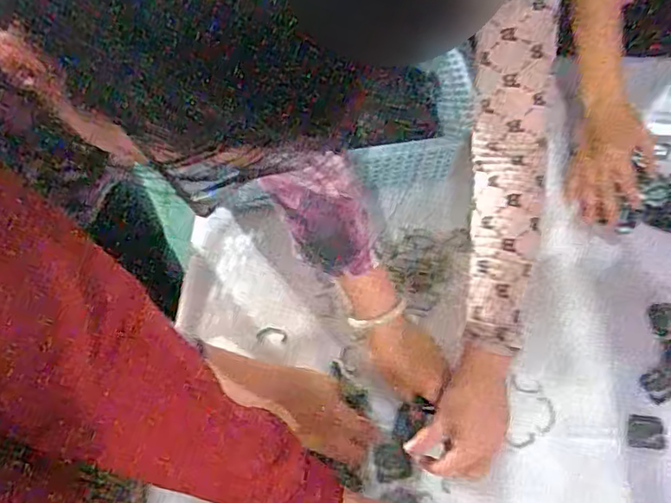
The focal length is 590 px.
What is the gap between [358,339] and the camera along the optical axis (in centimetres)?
69.0

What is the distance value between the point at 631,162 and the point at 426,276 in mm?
314

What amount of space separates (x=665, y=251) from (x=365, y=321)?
421 millimetres

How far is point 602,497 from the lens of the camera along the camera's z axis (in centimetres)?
60.6

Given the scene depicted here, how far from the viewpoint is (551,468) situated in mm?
624

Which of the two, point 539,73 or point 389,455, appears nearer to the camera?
point 539,73

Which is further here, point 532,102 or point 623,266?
point 623,266

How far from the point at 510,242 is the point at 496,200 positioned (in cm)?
4.4

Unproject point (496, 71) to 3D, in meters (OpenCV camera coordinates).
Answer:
(0.150, -0.168, 0.548)

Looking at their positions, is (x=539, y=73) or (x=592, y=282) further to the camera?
(x=592, y=282)

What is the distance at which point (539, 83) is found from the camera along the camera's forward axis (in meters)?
0.538

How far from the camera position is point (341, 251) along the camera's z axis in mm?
551

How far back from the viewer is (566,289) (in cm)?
71.9

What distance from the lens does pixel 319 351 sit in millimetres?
692

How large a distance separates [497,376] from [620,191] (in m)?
0.362

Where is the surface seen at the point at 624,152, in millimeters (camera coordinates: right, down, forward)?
(379, -130, 771)

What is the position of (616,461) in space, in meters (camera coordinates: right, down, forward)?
(0.297, 0.222, 0.620)

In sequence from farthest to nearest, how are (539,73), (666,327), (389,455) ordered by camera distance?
1. (666,327)
2. (389,455)
3. (539,73)

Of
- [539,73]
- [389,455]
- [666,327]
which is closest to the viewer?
[539,73]

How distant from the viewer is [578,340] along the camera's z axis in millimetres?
687

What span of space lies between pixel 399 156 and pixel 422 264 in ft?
0.452

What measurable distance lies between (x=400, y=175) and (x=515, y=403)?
31.0 cm

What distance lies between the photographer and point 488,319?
21.66 inches
